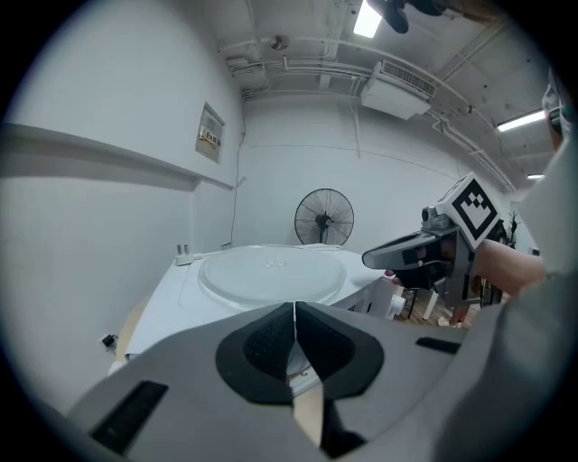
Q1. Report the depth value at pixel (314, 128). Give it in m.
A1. 1.71 meters or so.

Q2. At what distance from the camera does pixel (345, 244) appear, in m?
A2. The depth is 1.91 meters.

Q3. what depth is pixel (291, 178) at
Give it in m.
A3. Around 1.83 meters.

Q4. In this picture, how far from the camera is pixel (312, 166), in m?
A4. 1.80 meters or so.

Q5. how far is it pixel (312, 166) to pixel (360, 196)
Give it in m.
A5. It's about 0.82 meters.

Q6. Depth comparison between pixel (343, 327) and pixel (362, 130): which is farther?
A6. I'd go with pixel (362, 130).

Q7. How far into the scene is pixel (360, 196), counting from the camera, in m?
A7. Pixel (360, 196) sits about 1.82 meters away.

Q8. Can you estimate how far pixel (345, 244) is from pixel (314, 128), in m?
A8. Close to 1.79 meters.

